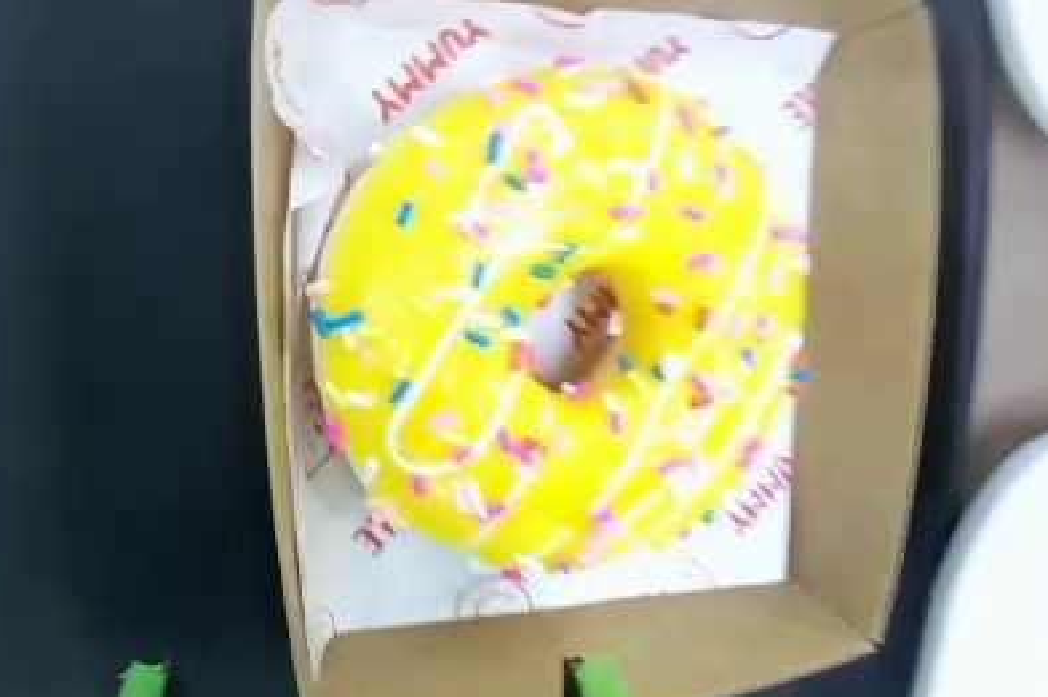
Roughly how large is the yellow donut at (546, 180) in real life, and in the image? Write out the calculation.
Actual span ≈ 8.6 cm
Edge pixels: (423, 530), (690, 102)
Span in pixels = sqrt((690 - 423)^2 + (530 - 102)^2) = 504 px
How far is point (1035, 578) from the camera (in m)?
0.249
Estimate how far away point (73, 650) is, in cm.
18.9
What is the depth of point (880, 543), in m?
0.196
